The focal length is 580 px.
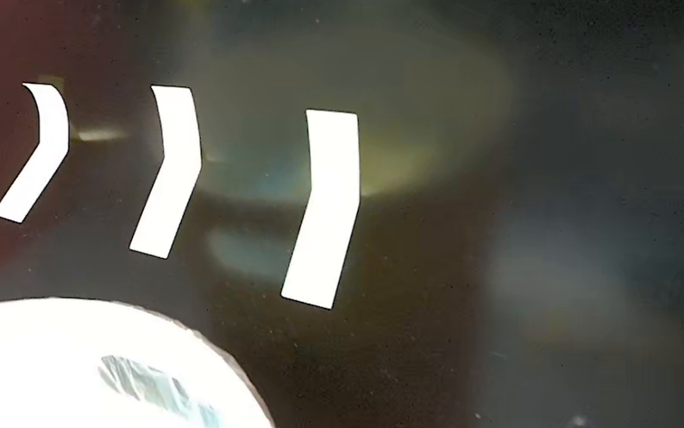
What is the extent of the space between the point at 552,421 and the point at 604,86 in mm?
138

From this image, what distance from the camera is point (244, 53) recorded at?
8.64 inches

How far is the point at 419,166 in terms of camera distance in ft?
0.718

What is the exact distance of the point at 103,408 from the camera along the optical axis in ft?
0.956

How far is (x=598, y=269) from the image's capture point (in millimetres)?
216

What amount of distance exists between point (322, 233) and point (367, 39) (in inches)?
2.85

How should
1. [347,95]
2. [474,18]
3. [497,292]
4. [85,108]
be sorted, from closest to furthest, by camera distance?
[474,18]
[347,95]
[497,292]
[85,108]

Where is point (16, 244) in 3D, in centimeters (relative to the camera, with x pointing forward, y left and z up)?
(35.9, 21.6, -1.9)

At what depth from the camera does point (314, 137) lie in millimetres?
229

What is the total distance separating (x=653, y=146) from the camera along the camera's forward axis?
0.614ft

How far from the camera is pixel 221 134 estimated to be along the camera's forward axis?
24.5 cm

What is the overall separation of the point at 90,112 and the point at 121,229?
6.6 cm

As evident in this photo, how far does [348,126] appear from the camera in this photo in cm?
22.0

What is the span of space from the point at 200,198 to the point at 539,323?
15.1cm

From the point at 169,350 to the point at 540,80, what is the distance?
17.9cm

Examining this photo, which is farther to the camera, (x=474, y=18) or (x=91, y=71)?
(x=91, y=71)

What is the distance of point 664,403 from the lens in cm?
23.6

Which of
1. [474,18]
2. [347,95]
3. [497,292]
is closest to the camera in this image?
[474,18]

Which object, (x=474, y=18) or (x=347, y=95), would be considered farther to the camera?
(x=347, y=95)

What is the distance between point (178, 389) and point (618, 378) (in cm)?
17.6

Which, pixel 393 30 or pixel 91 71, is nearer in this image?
pixel 393 30

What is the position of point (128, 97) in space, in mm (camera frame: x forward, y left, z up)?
(255, 100, 51)

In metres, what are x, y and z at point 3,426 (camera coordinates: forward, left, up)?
(0.289, 0.176, -0.103)
